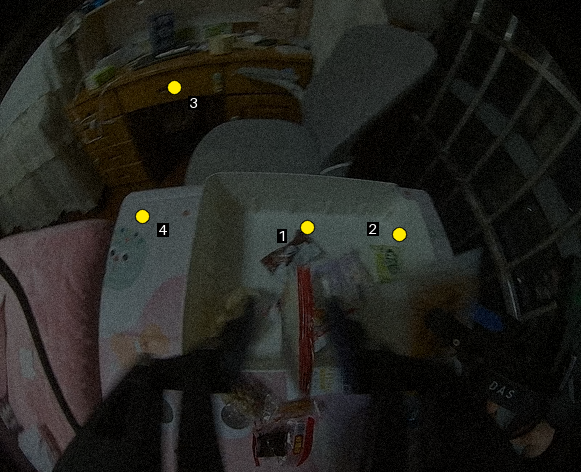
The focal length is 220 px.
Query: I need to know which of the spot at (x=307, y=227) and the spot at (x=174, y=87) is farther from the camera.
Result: the spot at (x=174, y=87)
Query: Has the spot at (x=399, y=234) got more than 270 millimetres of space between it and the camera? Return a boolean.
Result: true
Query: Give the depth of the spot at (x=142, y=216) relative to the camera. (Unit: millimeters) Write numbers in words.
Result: three hundred forty millimetres
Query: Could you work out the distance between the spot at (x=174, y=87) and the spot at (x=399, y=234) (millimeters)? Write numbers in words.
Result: nine hundred forty-five millimetres
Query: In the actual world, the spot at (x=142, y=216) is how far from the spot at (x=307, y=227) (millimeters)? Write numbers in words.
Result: two hundred ninety-five millimetres
